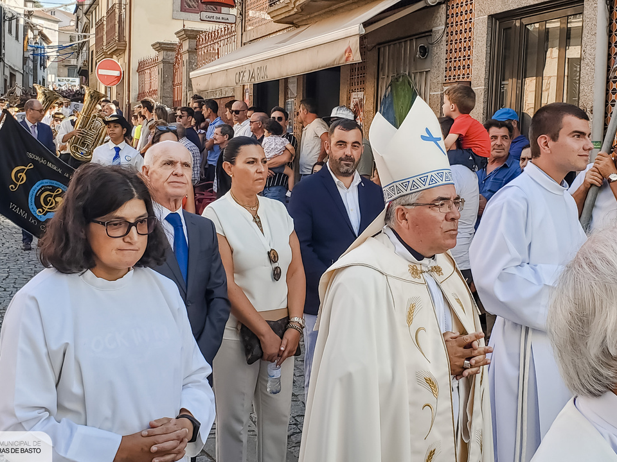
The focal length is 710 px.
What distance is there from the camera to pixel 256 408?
4025 millimetres

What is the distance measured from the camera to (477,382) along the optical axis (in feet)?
9.31

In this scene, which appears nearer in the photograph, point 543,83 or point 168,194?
point 168,194

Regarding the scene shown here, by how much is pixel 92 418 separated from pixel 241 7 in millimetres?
16577

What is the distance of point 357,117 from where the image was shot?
39.3ft

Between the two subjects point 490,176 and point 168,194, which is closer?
point 168,194

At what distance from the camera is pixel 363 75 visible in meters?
12.1

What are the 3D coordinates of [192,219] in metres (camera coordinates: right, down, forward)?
(-0.55, -0.05, 3.44)

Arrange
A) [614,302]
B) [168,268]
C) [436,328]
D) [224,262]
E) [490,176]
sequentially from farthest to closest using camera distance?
[490,176]
[224,262]
[168,268]
[436,328]
[614,302]

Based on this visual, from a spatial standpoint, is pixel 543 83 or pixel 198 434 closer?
pixel 198 434

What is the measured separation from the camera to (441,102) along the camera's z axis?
31.3 ft

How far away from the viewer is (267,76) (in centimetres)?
1110

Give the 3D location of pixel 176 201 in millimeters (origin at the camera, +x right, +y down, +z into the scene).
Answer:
(-660, -147, 3615)

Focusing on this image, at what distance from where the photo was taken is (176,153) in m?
3.67

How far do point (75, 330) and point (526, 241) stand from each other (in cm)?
208

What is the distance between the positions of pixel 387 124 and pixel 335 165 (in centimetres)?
151

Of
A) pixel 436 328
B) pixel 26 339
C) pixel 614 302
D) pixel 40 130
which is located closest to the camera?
pixel 614 302

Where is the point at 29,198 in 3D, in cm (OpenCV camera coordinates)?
(-228, -27, 599)

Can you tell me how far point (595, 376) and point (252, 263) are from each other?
7.90 ft

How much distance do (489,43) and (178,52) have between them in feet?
56.5

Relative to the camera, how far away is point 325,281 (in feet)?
9.22

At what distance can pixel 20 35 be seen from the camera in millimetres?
52710

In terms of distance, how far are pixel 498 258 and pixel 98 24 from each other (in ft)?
152
